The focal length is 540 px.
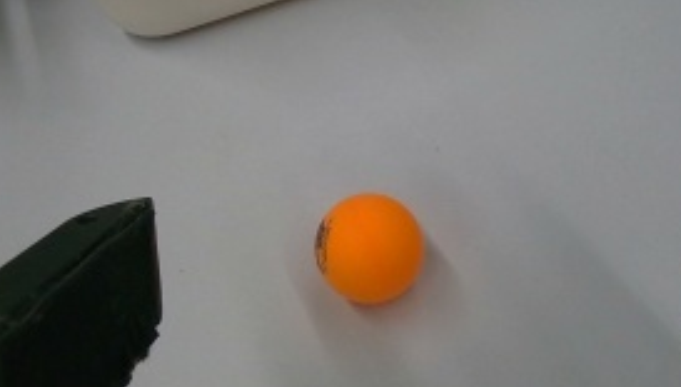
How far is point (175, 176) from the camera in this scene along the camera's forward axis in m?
0.26

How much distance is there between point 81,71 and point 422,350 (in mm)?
244

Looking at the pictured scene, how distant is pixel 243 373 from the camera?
0.20 meters

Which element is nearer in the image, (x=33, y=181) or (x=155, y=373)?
(x=155, y=373)

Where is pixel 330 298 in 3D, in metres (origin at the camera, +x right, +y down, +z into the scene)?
(-0.004, 0.040, 0.212)

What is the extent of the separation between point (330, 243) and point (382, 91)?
11.8cm

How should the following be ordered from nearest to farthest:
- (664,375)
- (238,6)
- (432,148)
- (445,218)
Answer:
(664,375), (445,218), (432,148), (238,6)

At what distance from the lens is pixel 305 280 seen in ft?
0.71

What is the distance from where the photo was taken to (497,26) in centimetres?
30.6

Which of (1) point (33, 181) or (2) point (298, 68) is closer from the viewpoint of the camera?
(1) point (33, 181)

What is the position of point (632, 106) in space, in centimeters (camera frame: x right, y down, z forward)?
(14.5, -4.3, 26.0)

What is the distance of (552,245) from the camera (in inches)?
8.55

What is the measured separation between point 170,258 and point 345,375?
89 mm

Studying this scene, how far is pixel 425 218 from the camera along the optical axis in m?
0.23

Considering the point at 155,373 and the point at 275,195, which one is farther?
the point at 275,195

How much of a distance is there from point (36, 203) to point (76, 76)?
0.293 ft

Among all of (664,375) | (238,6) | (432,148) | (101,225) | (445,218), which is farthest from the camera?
(238,6)

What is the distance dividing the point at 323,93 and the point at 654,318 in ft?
0.59

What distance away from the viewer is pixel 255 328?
20.7 cm

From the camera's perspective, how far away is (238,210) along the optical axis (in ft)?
0.79

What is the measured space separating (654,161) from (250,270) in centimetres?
18.5

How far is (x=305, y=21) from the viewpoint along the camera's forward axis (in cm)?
32.2

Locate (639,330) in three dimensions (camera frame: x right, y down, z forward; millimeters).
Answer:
(109, 50, 193)
